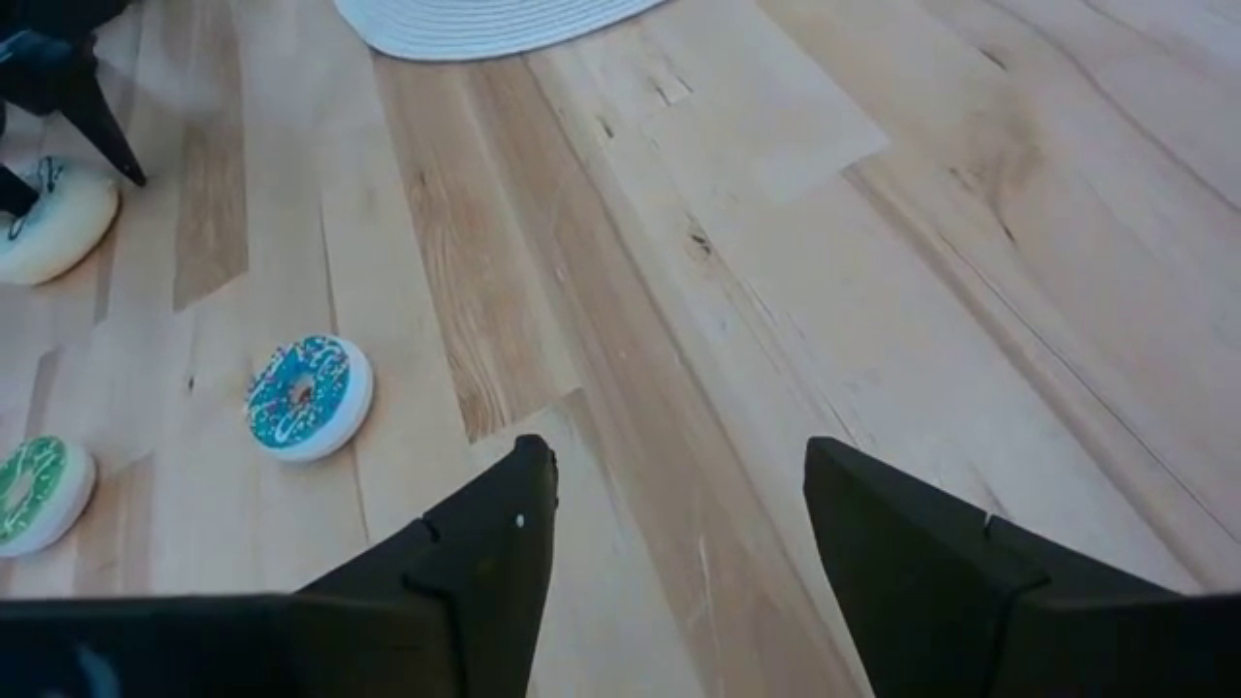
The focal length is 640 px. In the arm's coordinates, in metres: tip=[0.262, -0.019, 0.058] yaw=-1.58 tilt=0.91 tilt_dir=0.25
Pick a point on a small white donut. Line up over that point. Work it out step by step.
Small white donut: at (307, 404)
Going straight down, the gripper lands at: (746, 550)
Error right in the picture: about -0.149 m
Error up in the picture: about 0.058 m
Picture right, in the arm's axes = (cos(yaw), sin(yaw)) = (cos(-1.58), sin(-1.58)) = (-0.009, -1.000)
Picture up, in the arm's axes = (-sin(yaw), cos(yaw)) = (1.000, -0.009)
Move = error right * picture right + error up * picture up = -0.149 * (-0.009, -1.000) + 0.058 * (1.000, -0.009) = (0.059, 0.148) m
Target = tip + move = (0.262, -0.019) + (0.059, 0.148) = (0.321, 0.129) m
Length of the move = sqrt(0.059^2 + 0.148^2) = 0.159 m
Lined up before moving (within 0.02 m)? 0.159 >= 0.02, so no
